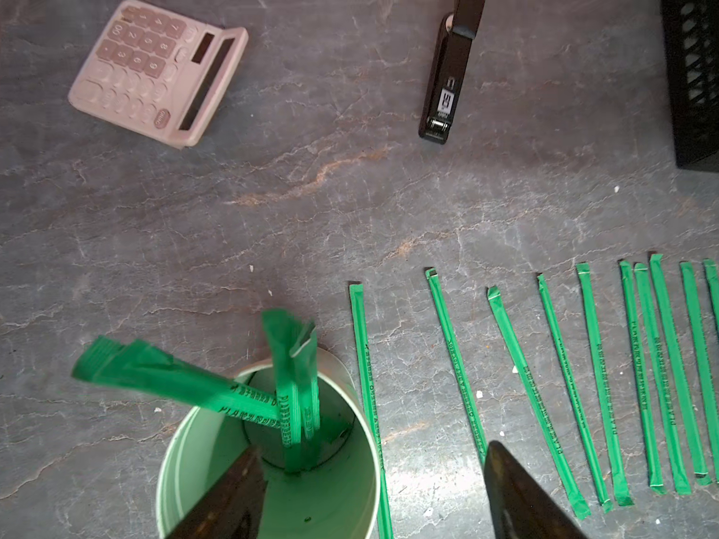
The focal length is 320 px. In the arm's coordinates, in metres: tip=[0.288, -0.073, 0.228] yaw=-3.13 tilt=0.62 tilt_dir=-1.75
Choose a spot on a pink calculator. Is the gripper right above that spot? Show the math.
Pink calculator: at (155, 75)
Going straight down, the gripper lands at: (356, 406)
Error right in the image ≈ -0.178 m
Error up in the image ≈ 0.257 m
Image right, in the arm's axes = (cos(yaw), sin(yaw)) = (cos(-3.13), sin(-3.13)) = (-1.000, -0.012)
Image up, in the arm's axes = (-sin(yaw), cos(yaw)) = (0.012, -1.000)
Move = error right · image right + error up · image up = -0.178 · (-1.000, -0.012) + 0.257 · (0.012, -1.000) = (0.181, -0.255) m
Goal = tip + move = (0.288, -0.073) + (0.181, -0.255) = (0.469, -0.328) m
Length of the move = √(0.181² + (-0.255)²) = 0.313 m
Lined up (within 0.02 m)? 0.313 ≥ 0.02, so no
